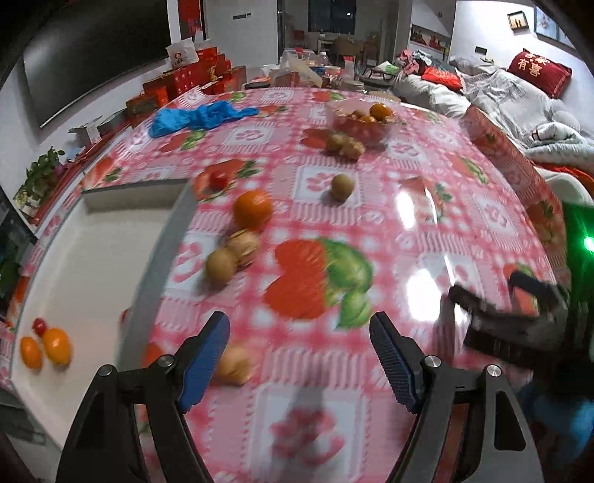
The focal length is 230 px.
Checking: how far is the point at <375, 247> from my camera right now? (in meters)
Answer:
0.201
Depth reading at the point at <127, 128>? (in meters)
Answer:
1.251
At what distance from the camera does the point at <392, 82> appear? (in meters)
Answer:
1.795
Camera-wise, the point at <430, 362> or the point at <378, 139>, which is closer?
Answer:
point at <430, 362>
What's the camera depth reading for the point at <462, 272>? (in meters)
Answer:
0.184
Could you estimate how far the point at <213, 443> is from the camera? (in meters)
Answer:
0.106
